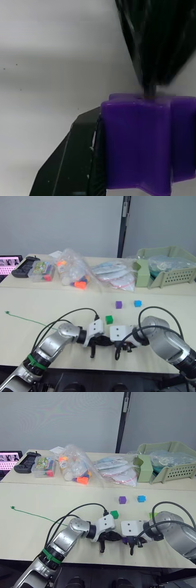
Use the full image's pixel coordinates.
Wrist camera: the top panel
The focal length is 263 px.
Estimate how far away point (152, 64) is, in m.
0.07
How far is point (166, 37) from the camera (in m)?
0.07
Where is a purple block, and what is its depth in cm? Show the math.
Position in the image: (148, 143)
Endpoints: (147, 192), (149, 99)
Size in the image = √((149 − 147)² + (192 − 99)²) = 93 px
Physical size ≈ 2.9 cm
Distance = focal length × physical size / size in the image = 263 × 2.9 / 93 = 8.2 cm
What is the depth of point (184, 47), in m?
0.07
